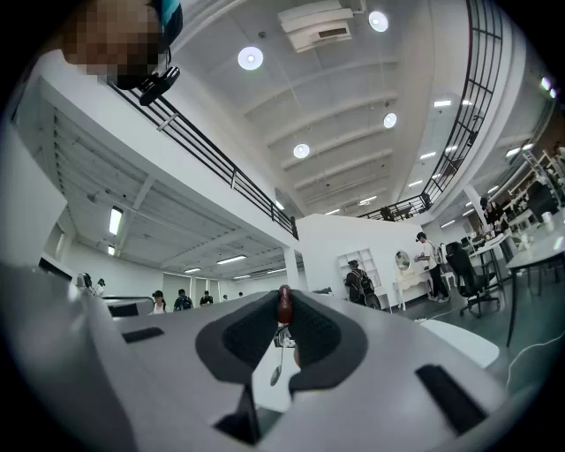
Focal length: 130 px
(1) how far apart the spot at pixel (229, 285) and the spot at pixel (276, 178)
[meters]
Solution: 6.98 m
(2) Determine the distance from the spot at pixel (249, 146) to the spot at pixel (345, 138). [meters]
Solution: 4.22 m
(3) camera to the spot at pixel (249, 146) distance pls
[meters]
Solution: 3.84 m
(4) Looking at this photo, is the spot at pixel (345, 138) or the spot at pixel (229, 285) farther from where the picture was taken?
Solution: The spot at pixel (229, 285)
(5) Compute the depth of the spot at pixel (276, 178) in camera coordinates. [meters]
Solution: 5.13 m
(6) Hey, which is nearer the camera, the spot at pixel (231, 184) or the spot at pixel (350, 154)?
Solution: The spot at pixel (231, 184)
